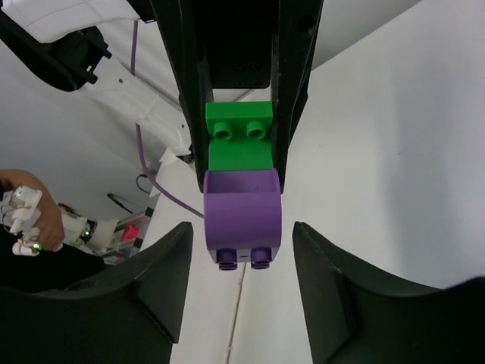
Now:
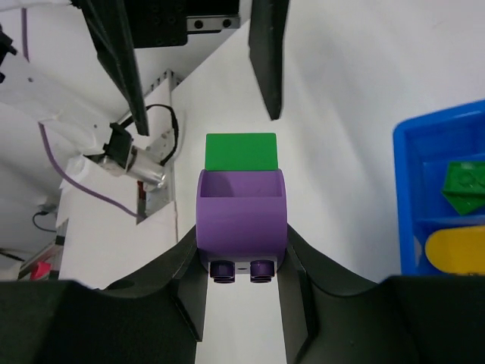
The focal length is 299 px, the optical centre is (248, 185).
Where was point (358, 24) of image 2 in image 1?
out of view
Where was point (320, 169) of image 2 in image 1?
[434, 253]
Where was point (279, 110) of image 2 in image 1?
moved
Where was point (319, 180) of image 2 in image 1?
[428, 268]
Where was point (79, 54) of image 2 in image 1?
hidden
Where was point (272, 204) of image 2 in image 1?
moved
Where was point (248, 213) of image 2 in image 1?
moved
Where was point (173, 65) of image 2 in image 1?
hidden
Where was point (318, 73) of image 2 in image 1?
[465, 118]
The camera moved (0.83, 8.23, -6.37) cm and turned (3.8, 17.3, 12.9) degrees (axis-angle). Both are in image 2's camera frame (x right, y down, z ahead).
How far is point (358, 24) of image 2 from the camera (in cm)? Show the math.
In image 1: out of view, so can't triangulate
Estimated depth ≈ 46.1 cm
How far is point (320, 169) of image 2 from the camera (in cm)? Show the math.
In image 1: (434, 253)
Lens distortion: small
With the camera's turn undone = (434, 253) rotated by (-3.8, -17.3, -12.9) degrees = (339, 235)
Parallax in y = 235 - 169 = 66 px
Pixels from centre = 235 - 185 = 50 px
Depth = (focal length × move down - pixels from centre × move ahead) / parallax = (299 × 8.23 - 50 × (-6.37)) / 66 = (2460.77 - (-318.5)) / 66 = 2779.27 / 66 = 42.1 cm
